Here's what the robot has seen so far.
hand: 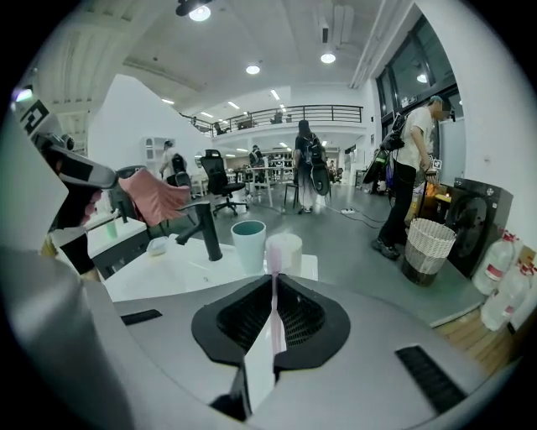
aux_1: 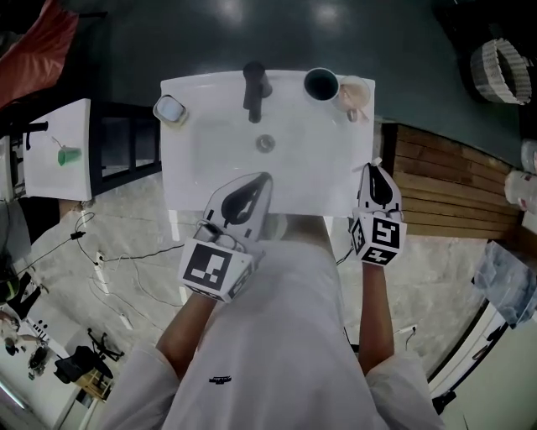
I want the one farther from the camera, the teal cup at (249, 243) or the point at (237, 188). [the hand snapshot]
the point at (237, 188)

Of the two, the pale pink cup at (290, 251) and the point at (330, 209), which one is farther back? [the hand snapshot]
the point at (330, 209)

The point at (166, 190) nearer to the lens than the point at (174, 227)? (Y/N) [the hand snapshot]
Y

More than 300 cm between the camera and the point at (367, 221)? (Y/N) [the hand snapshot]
N

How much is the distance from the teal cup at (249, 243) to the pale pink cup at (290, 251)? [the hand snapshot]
8.9 cm

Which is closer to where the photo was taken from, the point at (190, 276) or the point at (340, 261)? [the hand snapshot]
the point at (190, 276)

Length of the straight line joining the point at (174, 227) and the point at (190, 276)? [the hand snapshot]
186.1 cm

